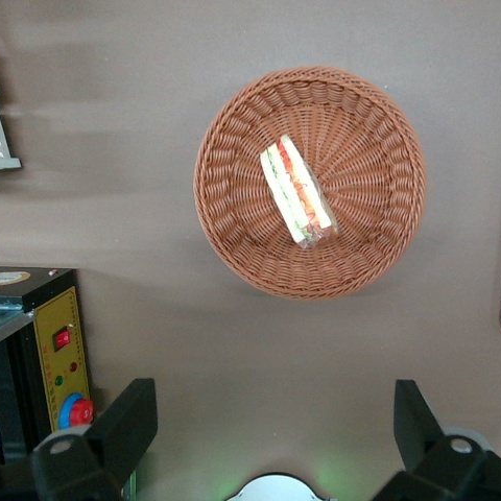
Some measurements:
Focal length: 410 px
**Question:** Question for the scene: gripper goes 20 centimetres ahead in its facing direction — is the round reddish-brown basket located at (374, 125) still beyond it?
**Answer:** Yes

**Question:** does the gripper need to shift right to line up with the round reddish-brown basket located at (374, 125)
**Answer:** Yes

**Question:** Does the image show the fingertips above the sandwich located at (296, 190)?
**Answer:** No.

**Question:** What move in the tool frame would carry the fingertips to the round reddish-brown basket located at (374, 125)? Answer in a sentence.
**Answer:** It's 0.098 metres to the right, 0.158 metres up and 0.387 metres forward.

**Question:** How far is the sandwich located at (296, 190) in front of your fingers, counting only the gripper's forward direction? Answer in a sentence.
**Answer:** The gripper's remaining advance to be level with the sandwich located at (296, 190) is 0.325 metres.

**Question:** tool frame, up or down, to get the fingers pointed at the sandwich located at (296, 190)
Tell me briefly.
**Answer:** The gripper should go up.

